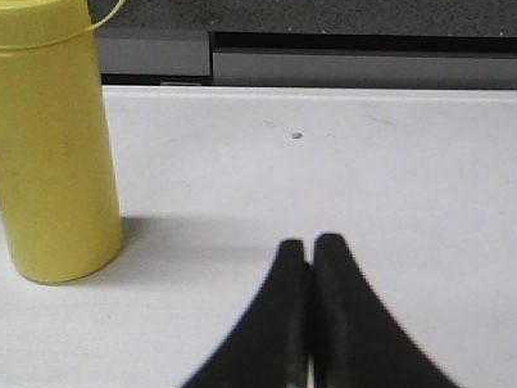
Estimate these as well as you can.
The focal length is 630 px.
**Question:** Figure out the distance from the fingertips to the bottle at (22, 23). In centimeters, please.
**Answer:** Roughly 23.1 centimeters

